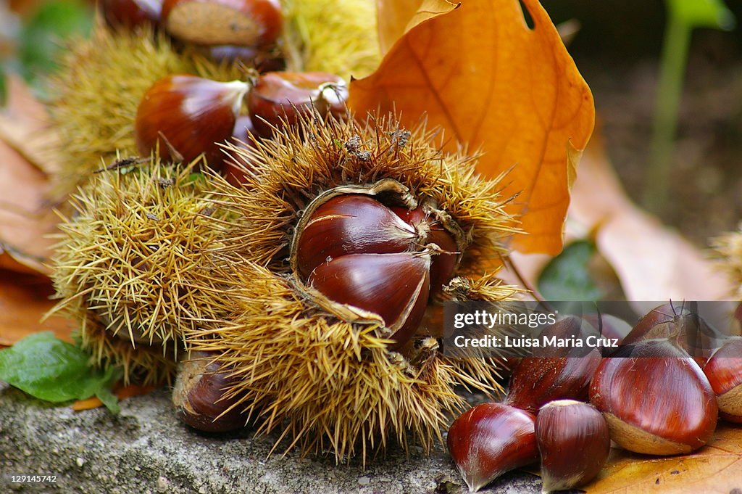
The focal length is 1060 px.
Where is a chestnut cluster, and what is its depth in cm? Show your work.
Position in the image: (222, 115)
Endpoints: (134, 130), (346, 91)
Apparent size = sqrt((346 - 134)**2 + (130 - 91)**2) = 216 px
Real size ~ 5.7 cm
Distance = focal length * real size / apparent size = 1060 * 5.7 / 216 = 28.0 cm
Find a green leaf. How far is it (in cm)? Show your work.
Position in the image: (570, 275)
Endpoints: (555, 299), (590, 241)
Apparent size = sqrt((590 - 555)**2 + (299 - 241)**2) = 68 px
Real size ~ 2.1 cm
Distance = focal length * real size / apparent size = 1060 * 2.1 / 68 = 32.7 cm
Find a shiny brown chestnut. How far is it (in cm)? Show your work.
Position in the image: (370, 257)
Endpoints: (302, 219), (430, 294)
Apparent size = sqrt((430 - 302)**2 + (294 - 219)**2) = 148 px
Real size ~ 3.3 cm
Distance = focal length * real size / apparent size = 1060 * 3.3 / 148 = 23.6 cm
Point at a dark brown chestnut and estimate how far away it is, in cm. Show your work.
Position in the image: (655, 399)
Endpoints: (598, 366), (711, 433)
Apparent size = sqrt((711 - 598)**2 + (433 - 366)**2) = 131 px
Real size ~ 3.0 cm
Distance = focal length * real size / apparent size = 1060 * 3.0 / 131 = 24.3 cm
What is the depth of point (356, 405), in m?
0.234
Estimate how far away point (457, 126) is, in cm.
29.8
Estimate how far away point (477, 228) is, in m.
0.261
